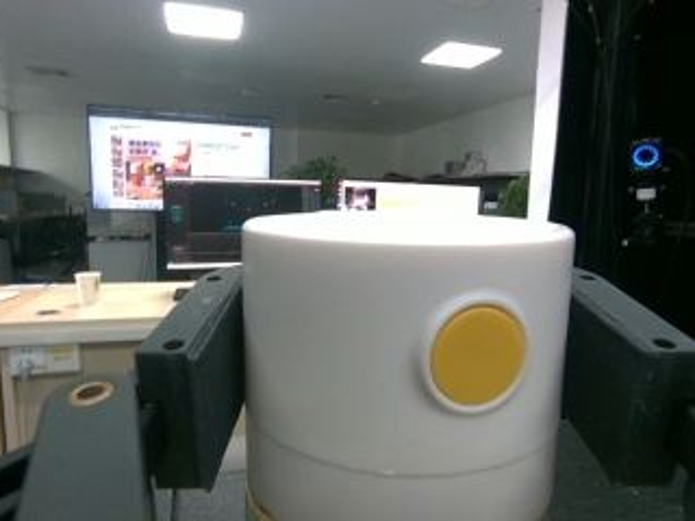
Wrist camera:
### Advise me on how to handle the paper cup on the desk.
Grip it gently around the middle and keep it upright, since it could crush easily or may hold liquid.

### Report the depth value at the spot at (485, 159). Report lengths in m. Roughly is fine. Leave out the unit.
5.0

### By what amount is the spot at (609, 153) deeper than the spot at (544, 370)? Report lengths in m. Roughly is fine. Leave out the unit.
1.0

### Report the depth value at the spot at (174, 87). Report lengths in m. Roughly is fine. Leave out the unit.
4.5

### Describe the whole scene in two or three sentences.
A white cylindrical object with a round yellow button-like spot fills the foreground between two dark gripper fingers. Behind it is an office with a wooden desk, a paper cup, several lit screens and some green plants. Bright panel lights are set in the ceiling, and a dark area with a glowing blue ring is on the right.

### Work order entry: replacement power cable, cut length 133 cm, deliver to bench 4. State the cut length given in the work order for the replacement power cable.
The cut length is 133 cm.

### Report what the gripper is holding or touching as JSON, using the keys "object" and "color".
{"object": "cylindrical object with a round yellow spot", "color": "white"}

